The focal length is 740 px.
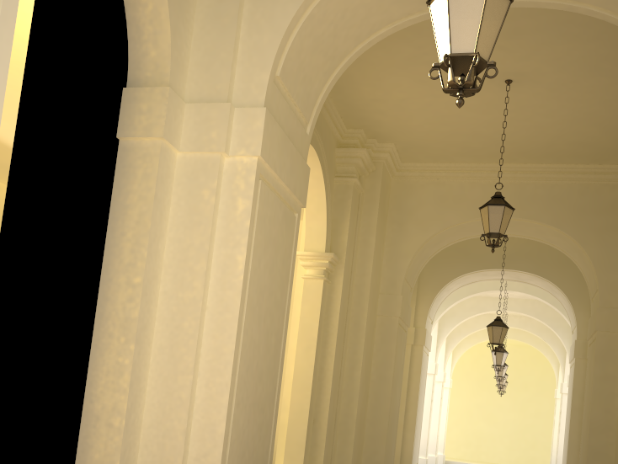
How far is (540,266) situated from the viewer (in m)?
18.3

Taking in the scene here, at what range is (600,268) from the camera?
44.7ft

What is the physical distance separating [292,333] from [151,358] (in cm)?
698

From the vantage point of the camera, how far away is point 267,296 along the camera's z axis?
6.78 metres

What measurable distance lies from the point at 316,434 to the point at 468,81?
9.09 metres

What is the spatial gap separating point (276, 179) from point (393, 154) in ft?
25.2

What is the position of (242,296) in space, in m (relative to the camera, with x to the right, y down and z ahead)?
(-0.56, 0.54, 6.16)

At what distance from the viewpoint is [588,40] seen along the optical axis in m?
10.0

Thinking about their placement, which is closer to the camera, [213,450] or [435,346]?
[213,450]

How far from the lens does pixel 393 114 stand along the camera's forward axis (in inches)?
504

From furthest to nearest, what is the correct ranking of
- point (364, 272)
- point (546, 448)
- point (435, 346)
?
1. point (546, 448)
2. point (435, 346)
3. point (364, 272)

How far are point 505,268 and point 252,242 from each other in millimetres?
13273

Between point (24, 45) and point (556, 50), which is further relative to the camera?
point (24, 45)

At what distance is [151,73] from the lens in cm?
644

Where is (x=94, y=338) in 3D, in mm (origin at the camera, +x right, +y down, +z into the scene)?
(-1756, 860, 5945)

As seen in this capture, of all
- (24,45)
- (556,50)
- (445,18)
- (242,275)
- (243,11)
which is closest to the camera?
(445,18)

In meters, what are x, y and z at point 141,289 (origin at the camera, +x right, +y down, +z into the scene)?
(-1.36, 0.46, 5.95)

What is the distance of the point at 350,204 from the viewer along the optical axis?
13.3 m

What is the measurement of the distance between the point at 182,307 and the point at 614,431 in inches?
382

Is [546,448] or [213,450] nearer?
[213,450]

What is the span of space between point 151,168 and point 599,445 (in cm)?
1016

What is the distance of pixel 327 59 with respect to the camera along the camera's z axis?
7.60m

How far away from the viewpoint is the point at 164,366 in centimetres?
604
